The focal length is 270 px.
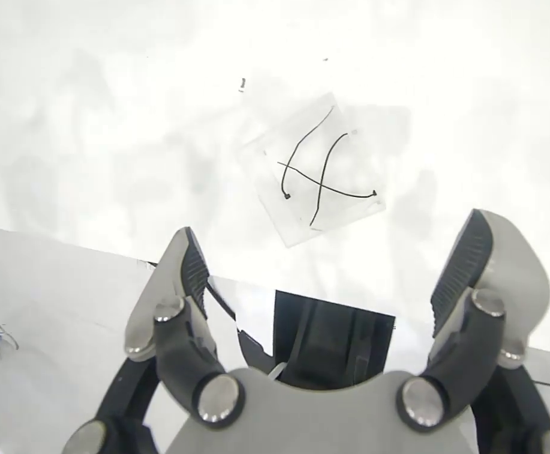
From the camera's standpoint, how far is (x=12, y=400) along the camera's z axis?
2.778 m

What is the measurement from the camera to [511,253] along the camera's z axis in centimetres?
6.9

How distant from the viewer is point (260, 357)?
820mm

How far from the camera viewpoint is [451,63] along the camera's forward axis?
165 mm

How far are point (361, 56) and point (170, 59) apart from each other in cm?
17.7

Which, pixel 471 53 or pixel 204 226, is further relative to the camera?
pixel 204 226

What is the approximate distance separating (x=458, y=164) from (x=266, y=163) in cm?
16.9

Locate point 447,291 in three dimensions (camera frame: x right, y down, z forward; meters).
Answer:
(0.057, 0.022, 0.081)

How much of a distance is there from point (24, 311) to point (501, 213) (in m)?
2.659

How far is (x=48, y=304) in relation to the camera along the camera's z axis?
77.22 inches

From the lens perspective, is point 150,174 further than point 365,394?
Yes

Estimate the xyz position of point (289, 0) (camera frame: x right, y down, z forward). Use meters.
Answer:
(0.012, -0.175, 0.197)

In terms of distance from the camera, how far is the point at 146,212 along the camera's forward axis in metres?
0.346

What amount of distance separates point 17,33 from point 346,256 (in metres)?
0.416

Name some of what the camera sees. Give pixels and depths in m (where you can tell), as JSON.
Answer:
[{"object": "desk", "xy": [95, 63], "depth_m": 0.296}, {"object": "clear sheet", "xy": [358, 165]}, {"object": "zip ties", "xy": [322, 186]}]

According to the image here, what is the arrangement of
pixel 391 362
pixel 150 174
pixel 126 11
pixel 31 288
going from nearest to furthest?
1. pixel 126 11
2. pixel 150 174
3. pixel 391 362
4. pixel 31 288

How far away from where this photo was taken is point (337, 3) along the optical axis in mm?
183

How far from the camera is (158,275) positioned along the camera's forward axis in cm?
10.4
